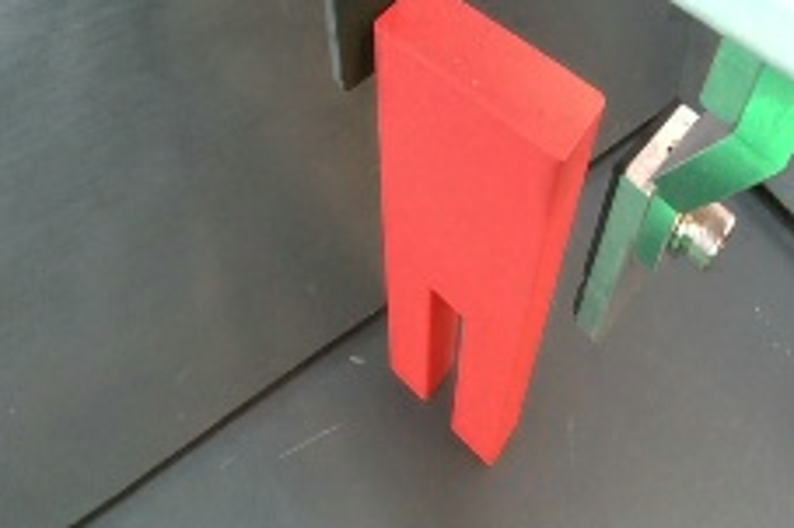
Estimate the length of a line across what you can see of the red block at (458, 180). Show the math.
Physical size ≈ 14.1 cm
Edges: (406, 378), (499, 31)
Size in pixels = √((499 − 406)² + (378 − 31)²) = 359 px
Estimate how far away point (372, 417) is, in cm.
26.4
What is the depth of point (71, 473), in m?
0.228
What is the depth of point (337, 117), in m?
0.262
